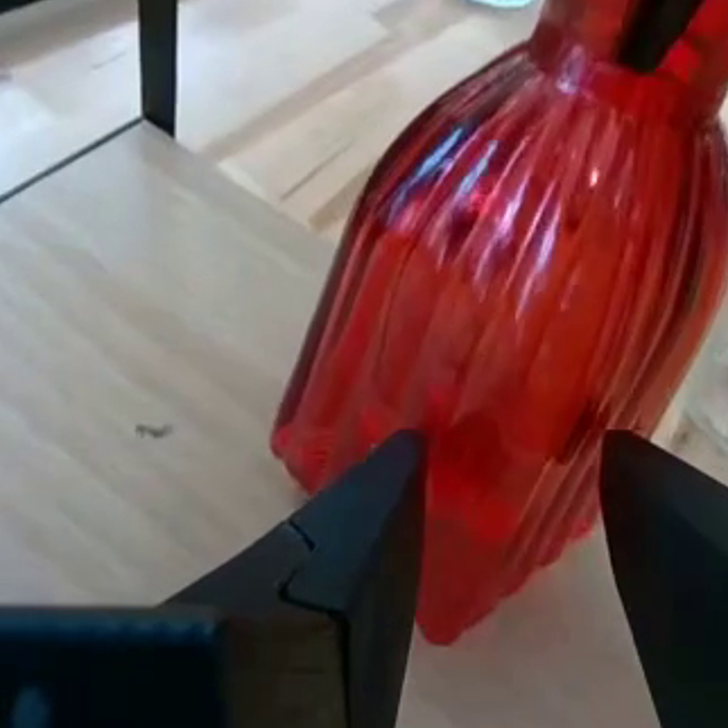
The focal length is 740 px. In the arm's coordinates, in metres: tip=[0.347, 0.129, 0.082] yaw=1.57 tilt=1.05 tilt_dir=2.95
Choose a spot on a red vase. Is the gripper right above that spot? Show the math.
Red vase: pixel (530, 272)
Going straight down, the gripper lands at: (524, 464)
Error right in the image ≈ -0.009 m
Error up in the image ≈ 0.013 m
Image right, in the arm's axes = (cos(yaw), sin(yaw)) = (cos(1.57), sin(1.57)) = (0.001, 1.000)
Image up, in the arm's axes = (-sin(yaw), cos(yaw)) = (-1.000, 0.001)
Move = error right × image right + error up × image up = -0.009 × (0.001, 1.000) + 0.013 × (-1.000, 0.001) = (-0.013, -0.009) m
Target = tip + move = (0.347, 0.129) + (-0.013, -0.009) = (0.334, 0.120) m
Distance to move = √((-0.013)² + (-0.009)²) = 0.016 m
Lined up (within 0.02 m)? 0.016 < 0.02, so yes
